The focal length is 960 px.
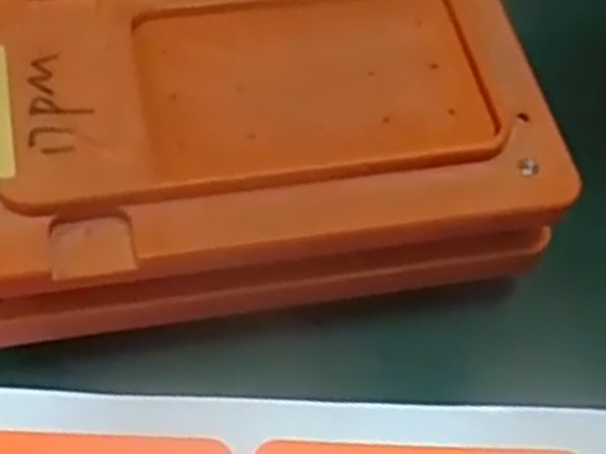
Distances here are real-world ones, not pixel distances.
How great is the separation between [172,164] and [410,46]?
0.095 metres

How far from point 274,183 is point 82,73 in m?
0.072

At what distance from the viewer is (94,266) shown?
0.908 ft

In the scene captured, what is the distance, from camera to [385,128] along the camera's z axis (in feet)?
1.019

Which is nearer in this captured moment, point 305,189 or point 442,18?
point 305,189

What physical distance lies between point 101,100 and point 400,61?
0.101 meters

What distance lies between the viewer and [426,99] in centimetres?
31.8

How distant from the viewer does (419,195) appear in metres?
0.301

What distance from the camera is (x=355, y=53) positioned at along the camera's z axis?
1.074 feet

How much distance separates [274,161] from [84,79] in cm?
6.7

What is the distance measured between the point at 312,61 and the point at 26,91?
0.095 m

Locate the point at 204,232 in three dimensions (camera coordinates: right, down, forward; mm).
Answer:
(-30, 2, 285)

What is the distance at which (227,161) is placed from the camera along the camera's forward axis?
0.296 m

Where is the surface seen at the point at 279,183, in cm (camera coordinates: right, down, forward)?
(-0.7, -1.3, 29.7)

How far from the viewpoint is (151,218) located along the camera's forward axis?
0.283 meters

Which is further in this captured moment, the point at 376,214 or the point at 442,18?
the point at 442,18

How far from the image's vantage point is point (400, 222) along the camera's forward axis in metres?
0.297

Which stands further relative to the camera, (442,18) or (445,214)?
(442,18)

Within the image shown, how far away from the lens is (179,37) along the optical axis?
1.047ft

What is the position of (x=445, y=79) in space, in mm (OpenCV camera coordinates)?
(46, -49, 324)
